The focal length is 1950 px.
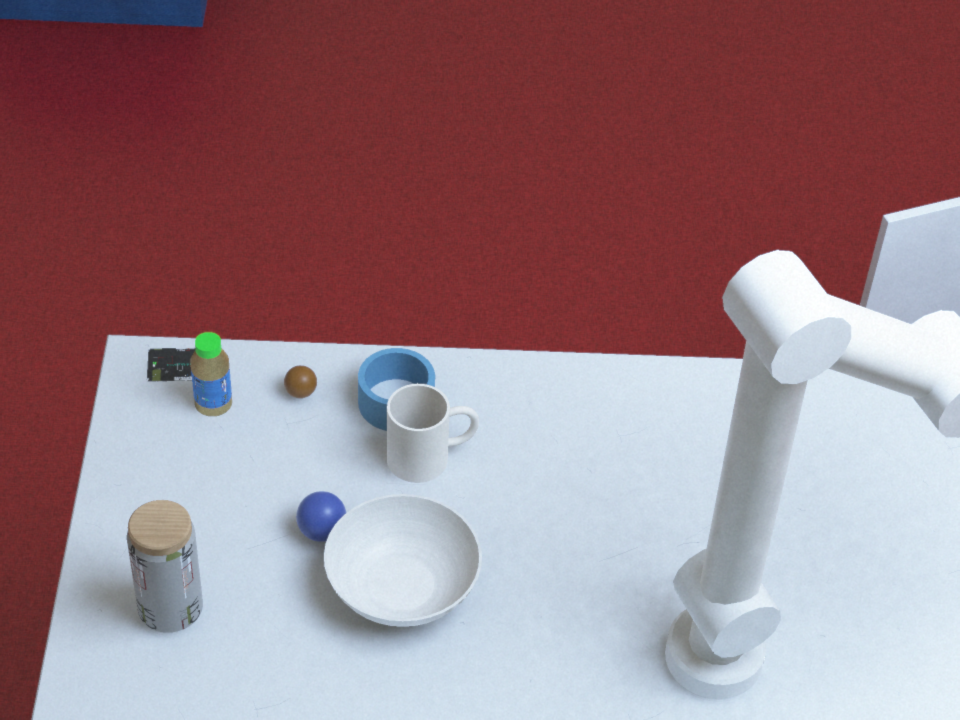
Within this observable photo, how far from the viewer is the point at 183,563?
202.5 centimetres

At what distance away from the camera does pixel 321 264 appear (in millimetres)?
3544

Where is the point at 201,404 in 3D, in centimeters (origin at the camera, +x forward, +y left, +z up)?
(230.5, 33.0, -5.3)

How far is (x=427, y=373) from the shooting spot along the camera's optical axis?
2319 mm

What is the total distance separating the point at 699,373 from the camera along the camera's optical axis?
94.26 inches

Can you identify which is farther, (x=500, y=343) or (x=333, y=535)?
(x=500, y=343)

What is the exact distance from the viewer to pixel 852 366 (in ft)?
5.67

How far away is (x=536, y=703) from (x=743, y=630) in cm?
23.7

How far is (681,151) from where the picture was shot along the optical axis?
3.79 m

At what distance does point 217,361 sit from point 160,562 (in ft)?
1.07

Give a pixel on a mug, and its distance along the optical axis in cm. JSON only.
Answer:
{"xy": [422, 432], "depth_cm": 219.4}

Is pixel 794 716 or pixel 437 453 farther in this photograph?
pixel 437 453

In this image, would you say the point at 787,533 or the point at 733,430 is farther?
the point at 787,533

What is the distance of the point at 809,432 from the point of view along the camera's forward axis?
2336mm

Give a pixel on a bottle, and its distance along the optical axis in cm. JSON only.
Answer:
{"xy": [211, 376], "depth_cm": 226.4}

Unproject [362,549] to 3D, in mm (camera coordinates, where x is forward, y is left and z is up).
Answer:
(2173, 131, -212)

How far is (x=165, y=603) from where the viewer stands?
2.06m

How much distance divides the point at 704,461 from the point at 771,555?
151mm

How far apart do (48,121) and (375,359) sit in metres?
1.69
